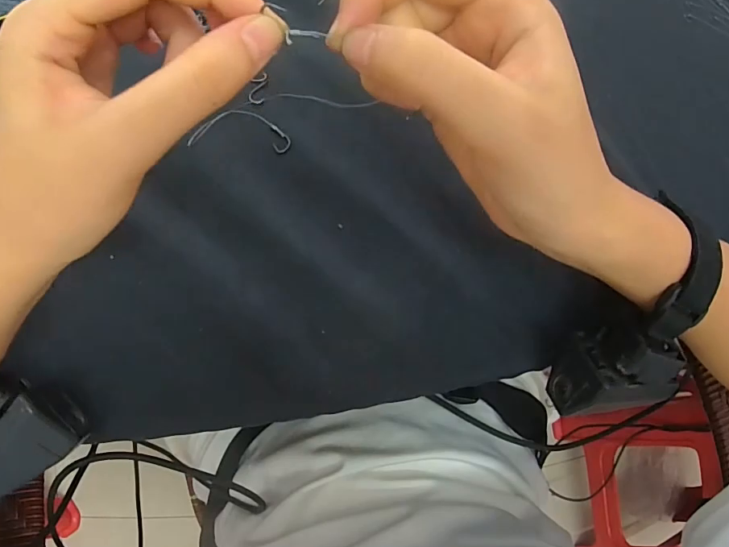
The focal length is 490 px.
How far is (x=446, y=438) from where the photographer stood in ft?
1.110

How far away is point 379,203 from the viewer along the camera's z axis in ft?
0.750

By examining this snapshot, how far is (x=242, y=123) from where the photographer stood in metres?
0.234

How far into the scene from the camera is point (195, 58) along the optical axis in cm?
10.6

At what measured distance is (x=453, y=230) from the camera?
22.8 centimetres

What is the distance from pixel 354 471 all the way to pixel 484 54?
268 mm

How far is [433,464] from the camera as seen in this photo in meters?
0.324

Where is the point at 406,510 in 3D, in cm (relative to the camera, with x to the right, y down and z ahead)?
(3.4, 15.1, 29.3)

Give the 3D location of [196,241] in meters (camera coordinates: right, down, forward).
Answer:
(-0.074, -0.015, 0.209)

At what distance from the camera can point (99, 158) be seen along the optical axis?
0.342 ft

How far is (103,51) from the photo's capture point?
0.133 metres

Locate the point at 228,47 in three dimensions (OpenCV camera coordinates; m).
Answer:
(-0.031, -0.057, 0.111)

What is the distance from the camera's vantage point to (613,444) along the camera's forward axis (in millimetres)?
815
